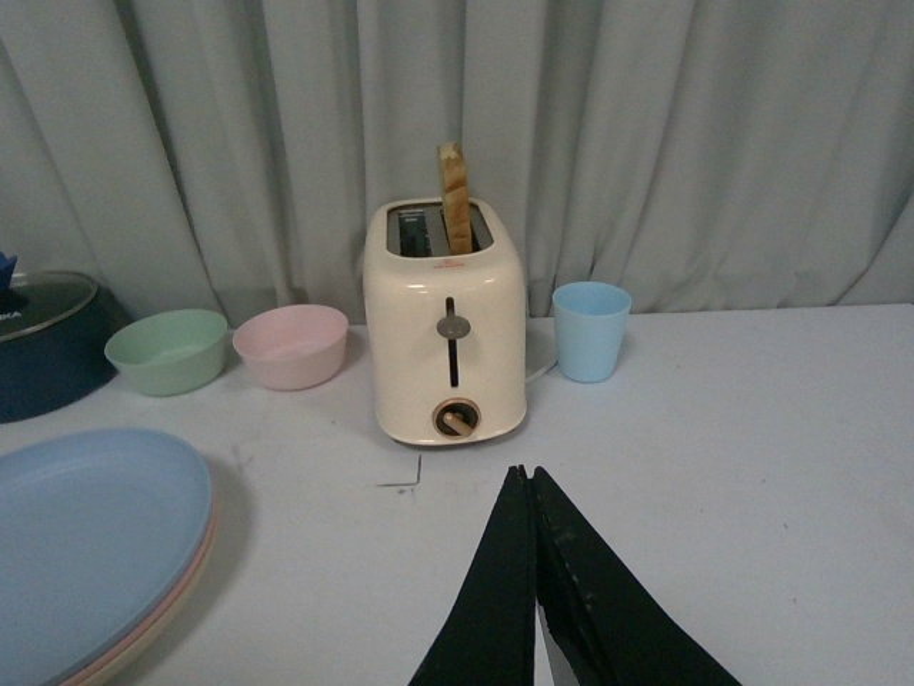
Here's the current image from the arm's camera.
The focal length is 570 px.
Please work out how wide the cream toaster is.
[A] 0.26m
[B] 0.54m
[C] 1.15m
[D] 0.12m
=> [D]
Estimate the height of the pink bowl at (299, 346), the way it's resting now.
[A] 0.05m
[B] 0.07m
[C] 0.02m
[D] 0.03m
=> [A]
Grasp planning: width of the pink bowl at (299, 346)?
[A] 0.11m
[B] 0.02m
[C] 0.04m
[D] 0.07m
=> [A]
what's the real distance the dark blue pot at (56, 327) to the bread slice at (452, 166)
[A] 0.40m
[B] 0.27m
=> [A]
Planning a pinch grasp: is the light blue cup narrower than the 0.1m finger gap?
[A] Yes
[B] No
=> [A]
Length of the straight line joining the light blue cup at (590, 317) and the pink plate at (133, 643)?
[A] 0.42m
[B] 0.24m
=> [A]
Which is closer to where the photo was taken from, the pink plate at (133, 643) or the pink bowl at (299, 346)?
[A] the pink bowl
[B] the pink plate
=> [B]
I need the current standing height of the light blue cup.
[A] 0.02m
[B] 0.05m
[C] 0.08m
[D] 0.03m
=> [C]
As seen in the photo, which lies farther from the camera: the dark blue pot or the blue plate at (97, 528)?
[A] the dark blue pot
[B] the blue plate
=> [A]
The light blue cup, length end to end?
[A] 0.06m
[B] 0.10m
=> [B]
